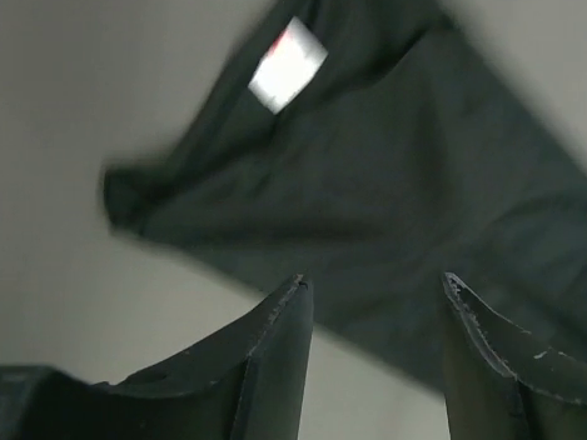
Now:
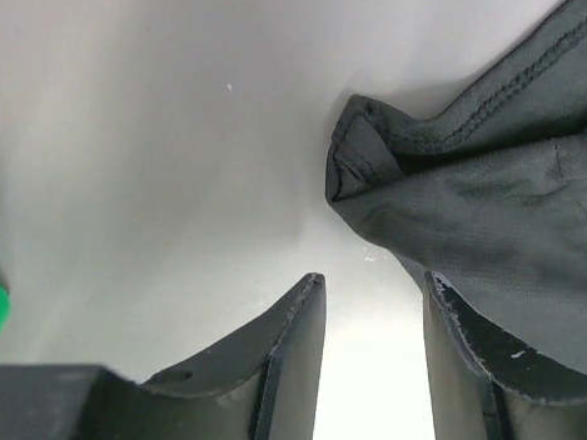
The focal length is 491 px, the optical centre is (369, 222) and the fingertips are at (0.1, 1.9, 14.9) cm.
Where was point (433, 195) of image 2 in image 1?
[181, 208]
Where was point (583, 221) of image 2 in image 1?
[296, 194]
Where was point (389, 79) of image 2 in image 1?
[130, 149]
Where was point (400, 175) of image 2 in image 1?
[154, 206]
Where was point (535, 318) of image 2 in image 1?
[284, 263]
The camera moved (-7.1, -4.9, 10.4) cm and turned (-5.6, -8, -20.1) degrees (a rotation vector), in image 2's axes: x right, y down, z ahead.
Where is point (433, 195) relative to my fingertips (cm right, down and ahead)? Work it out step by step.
Same point in image 1: (181, 208)
Lens distortion: small
With the camera's turn undone = (181, 208) rotated by (5.6, 8, 20.1) degrees = (277, 112)
Shift in x = 277 - 433 = -156 px
Pixels from centre = 277 - 369 = -92 px
Depth = (focal length * move right - pixels from centre * move ahead) / shift = (491 * (-7.1) - (-92) * 10.4) / (-156) = (-3486.1 - (-956.8)) / (-156) = -2529.3 / (-156) = 16.2 cm
Right of the camera = (x - centre x) * depth / focal length = (433 - 369) * 16.2 / 491 = 2.1 cm
Down from the camera = (y - centre y) * depth / focal length = (195 - 222) * 16.2 / 491 = -0.9 cm
From the fingertips = (right, down, depth) - fingertips = (2.1, -0.9, 16.2) - (0.1, 1.9, 14.9) = (2.0, -2.8, 1.3) cm
Between the fingers? no
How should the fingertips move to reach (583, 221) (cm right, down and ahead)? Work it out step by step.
Same point in image 1: (296, 194)
Lens distortion: small
With the camera's turn undone = (296, 194) rotated by (5.6, 8, 20.1) degrees = (386, 135)
Shift in x = 386 - 583 = -197 px
Pixels from centre = 386 - 369 = 17 px
Depth = (focal length * move right - pixels from centre * move ahead) / shift = (491 * (-7.1) - 17 * 10.4) / (-197) = (-3486.1 - 176.8) / (-197) = -3662.9 / (-197) = 18.6 cm
Right of the camera = (x - centre x) * depth / focal length = (583 - 369) * 18.6 / 491 = 8.1 cm
Down from the camera = (y - centre y) * depth / focal length = (221 - 222) * 18.6 / 491 = 0.0 cm
From the fingertips = (right, down, depth) - fingertips = (8.1, 0.0, 18.6) - (0.1, 1.9, 14.9) = (8.0, -1.9, 3.7) cm
Between the fingers? no
